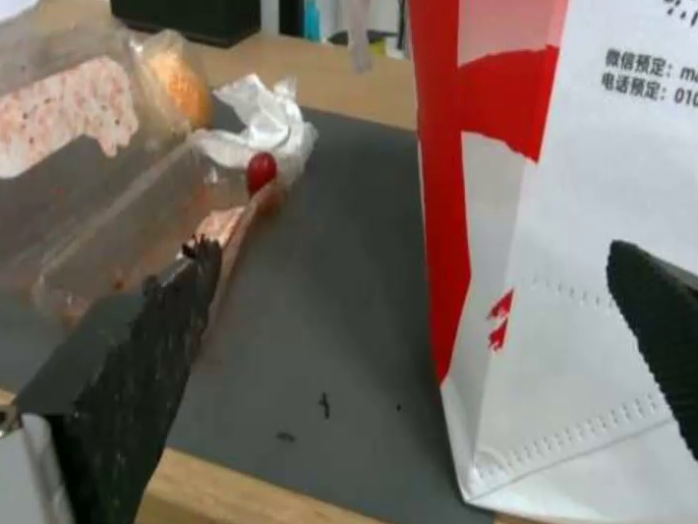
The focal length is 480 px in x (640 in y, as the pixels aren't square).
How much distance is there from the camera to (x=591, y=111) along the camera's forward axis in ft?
0.544

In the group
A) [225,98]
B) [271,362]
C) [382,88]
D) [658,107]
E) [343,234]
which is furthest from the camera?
[382,88]

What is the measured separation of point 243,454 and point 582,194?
0.188 m

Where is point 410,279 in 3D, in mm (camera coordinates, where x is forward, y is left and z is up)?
(361, -48, -10)

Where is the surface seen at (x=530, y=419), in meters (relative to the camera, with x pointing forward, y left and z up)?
(0.211, -0.082, -0.053)

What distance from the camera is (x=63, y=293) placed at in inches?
11.97

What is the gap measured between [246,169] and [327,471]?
26.7 cm

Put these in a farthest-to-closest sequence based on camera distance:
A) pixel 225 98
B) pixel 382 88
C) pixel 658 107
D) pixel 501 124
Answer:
1. pixel 382 88
2. pixel 225 98
3. pixel 501 124
4. pixel 658 107

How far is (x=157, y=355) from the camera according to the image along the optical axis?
96mm

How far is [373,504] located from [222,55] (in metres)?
0.626

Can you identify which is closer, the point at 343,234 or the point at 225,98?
the point at 343,234

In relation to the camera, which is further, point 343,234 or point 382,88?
point 382,88

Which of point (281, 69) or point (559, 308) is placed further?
point (281, 69)

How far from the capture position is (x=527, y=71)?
0.174 meters

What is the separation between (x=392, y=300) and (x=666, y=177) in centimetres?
20.2

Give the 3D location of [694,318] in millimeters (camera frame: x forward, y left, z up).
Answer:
(88, -67, -8)

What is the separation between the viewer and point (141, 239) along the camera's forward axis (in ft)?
1.189

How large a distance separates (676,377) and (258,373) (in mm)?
233

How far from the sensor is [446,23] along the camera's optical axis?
205mm

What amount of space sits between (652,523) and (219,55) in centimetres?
69.8

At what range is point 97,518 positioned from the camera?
7.7 centimetres

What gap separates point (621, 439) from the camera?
0.655ft

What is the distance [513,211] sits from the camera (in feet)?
0.615
